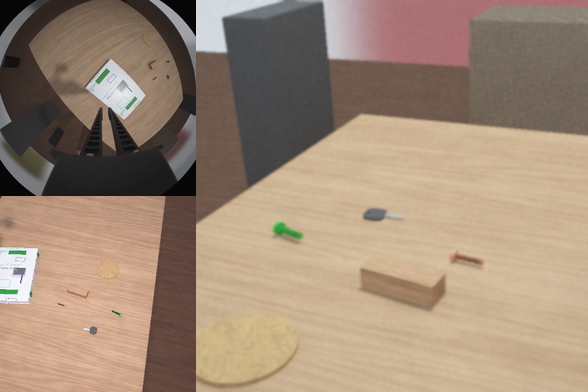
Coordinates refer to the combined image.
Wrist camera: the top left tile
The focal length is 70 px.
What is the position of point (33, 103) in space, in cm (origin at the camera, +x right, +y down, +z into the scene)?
(-159.2, 12.6, 127.8)

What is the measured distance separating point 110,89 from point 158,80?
299mm

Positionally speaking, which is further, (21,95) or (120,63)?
(21,95)

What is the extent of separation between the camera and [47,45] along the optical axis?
0.243 metres

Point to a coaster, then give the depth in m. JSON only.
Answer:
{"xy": [148, 40], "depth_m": 0.237}

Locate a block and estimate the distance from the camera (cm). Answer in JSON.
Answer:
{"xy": [154, 64], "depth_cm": 25.5}

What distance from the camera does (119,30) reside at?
23.5cm

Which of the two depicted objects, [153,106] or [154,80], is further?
[153,106]

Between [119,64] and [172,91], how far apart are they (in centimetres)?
44.1

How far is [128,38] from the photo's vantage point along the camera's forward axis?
245 millimetres

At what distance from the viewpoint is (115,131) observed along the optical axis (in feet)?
0.253

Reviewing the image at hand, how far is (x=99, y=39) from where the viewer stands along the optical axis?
0.819 ft

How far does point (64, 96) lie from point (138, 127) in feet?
1.437

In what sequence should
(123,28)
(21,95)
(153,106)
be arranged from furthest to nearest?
(21,95) → (153,106) → (123,28)

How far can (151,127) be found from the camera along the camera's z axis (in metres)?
0.363

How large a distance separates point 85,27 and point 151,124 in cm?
68.6

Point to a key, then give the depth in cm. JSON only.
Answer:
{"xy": [167, 77], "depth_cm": 28.4}

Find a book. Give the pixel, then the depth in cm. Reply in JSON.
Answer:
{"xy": [116, 89], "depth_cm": 28.0}

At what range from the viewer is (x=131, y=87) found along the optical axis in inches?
10.96

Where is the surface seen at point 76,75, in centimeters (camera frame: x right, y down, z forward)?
(-9.2, -9.8, 28.8)

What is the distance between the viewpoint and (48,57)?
0.859 feet
